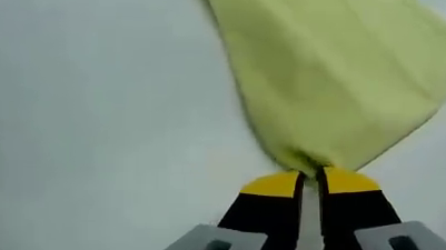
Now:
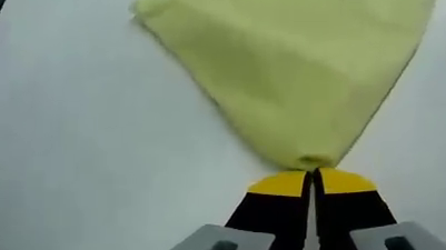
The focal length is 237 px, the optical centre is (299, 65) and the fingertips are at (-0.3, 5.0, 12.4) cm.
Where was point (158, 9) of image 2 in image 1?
out of view
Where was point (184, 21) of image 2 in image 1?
[240, 1]
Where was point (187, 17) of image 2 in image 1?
out of view
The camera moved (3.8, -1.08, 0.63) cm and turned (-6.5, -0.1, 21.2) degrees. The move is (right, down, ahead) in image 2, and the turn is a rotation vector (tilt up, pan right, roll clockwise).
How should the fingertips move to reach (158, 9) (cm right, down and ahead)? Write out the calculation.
Match in image 1: out of view, so can't triangulate
Depth by eye ≈ 18.3 cm
Right of the camera ≈ -12.8 cm
Down from the camera ≈ -5.0 cm
Offset = (right, down, depth) − fingertips = (-12.8, -5.0, 18.3) − (-0.3, 5.0, 12.4) = (-12.5, -10.0, 5.9) cm
Would closing now pinch that exact spot? no
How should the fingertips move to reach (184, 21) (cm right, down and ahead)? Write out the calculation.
Match in image 1: (240, 1)
Lens distortion: too large to triangulate
Depth by eye ≈ 17.7 cm
Right of the camera ≈ -9.5 cm
Down from the camera ≈ -3.6 cm
Offset = (right, down, depth) − fingertips = (-9.5, -3.6, 17.7) − (-0.3, 5.0, 12.4) = (-9.2, -8.6, 5.3) cm
Would closing now pinch that exact spot? no
